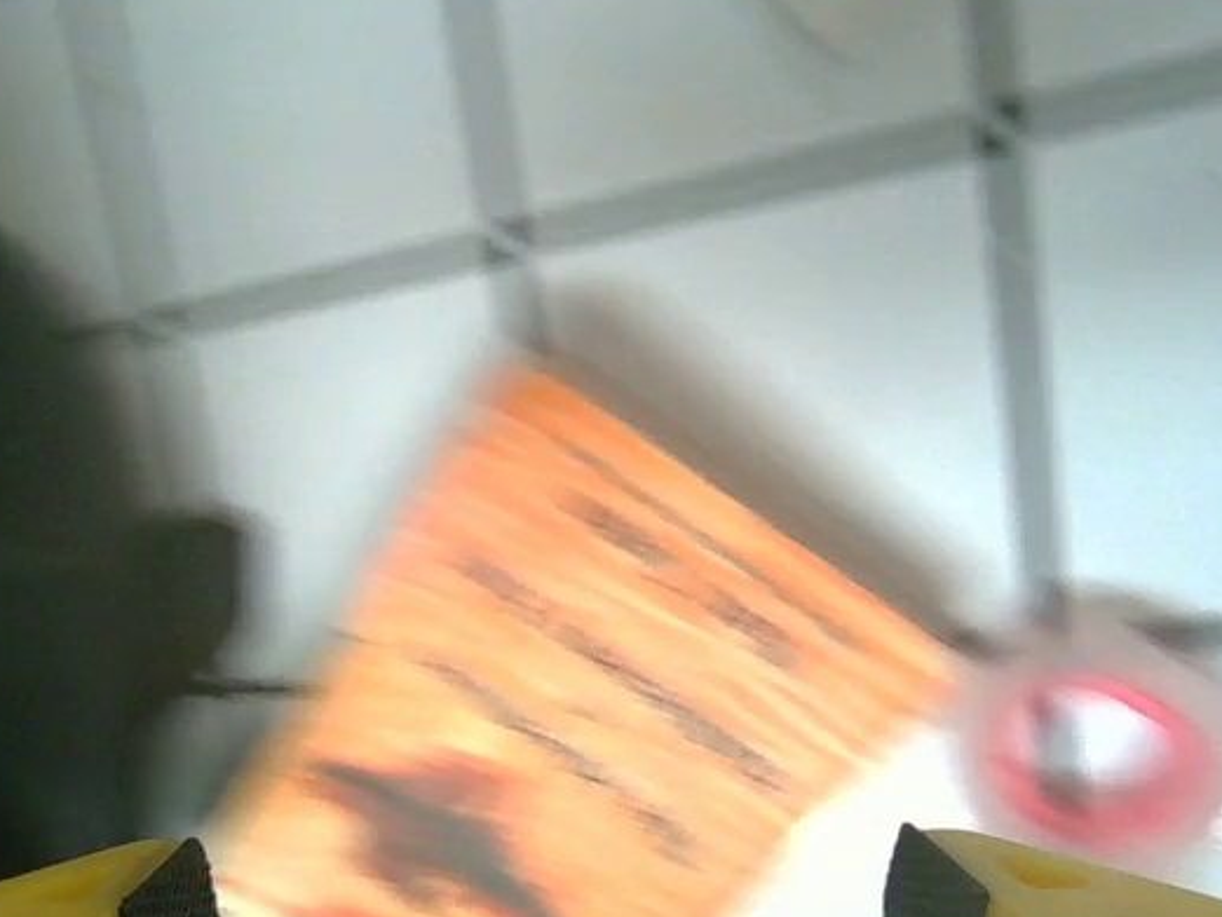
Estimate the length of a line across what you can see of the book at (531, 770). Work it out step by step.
Real size ≈ 10.3 cm
Endpoints: (343, 640), (733, 910)
Size in pixels = √((733 - 343)² + (910 - 640)²) = 474 px
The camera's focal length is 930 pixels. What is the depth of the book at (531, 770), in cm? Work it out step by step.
Distance = focal length · real size / size in pixels = 930 · 10.3 / 474 = 20.2 cm
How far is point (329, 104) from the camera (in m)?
0.213
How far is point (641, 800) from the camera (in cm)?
19.8
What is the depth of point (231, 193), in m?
0.226
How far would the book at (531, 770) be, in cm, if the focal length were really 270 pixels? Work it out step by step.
Distance = focal length · real size / size in pixels = 270 · 10.3 / 474 = 5.9 cm
